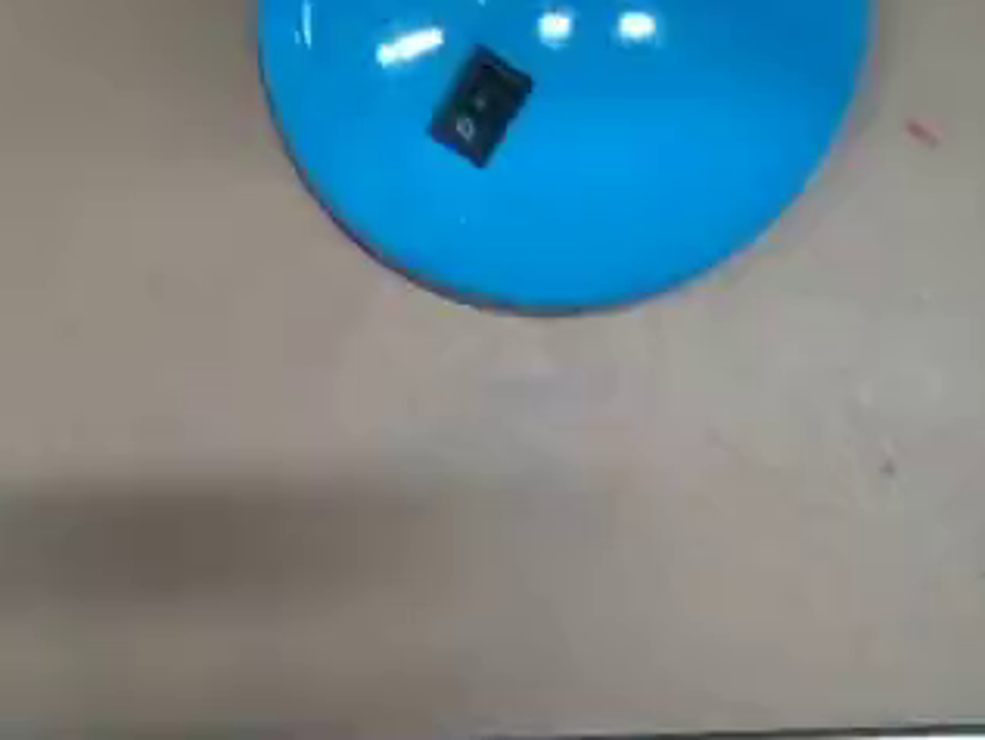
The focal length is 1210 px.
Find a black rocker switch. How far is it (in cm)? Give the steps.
Position in the image: (473, 107)
Endpoints: (454, 149), (505, 64)
Span in pixels = √((505 - 454)² + (149 - 64)²) = 99 px
Physical span ≈ 2.0 cm
Distance from the camera = focal length × physical span / span in pixels = 1210 × 2.0 / 99 = 24.4 cm
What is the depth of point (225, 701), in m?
0.29
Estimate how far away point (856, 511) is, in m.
0.28
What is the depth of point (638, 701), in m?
0.29
